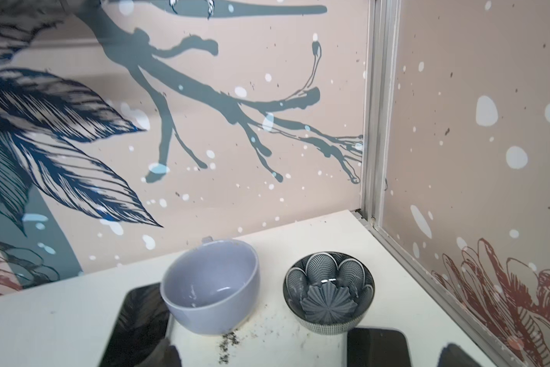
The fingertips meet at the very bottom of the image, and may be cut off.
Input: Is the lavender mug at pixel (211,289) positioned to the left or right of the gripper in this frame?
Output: Left
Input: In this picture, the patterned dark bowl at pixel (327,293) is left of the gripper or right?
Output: Right
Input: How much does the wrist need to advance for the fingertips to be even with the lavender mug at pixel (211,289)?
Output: About 22.7 cm
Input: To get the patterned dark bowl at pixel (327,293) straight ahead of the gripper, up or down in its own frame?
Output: Down
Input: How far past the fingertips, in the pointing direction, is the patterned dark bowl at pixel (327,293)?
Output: About 21.3 cm
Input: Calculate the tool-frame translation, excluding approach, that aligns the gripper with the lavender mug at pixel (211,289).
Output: Left 14.2 cm, down 18.1 cm
